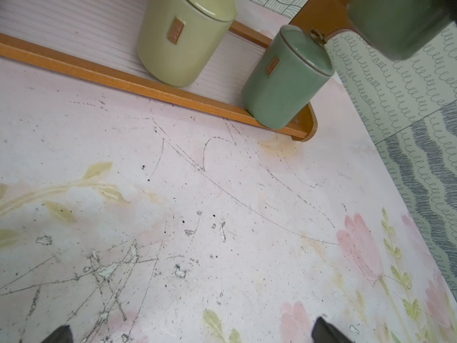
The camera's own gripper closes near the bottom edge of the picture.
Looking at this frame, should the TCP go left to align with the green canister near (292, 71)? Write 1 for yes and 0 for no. 0
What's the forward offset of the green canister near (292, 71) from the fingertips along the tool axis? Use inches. 9.5 in
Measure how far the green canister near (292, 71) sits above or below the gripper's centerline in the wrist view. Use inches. Up: 3.2 in
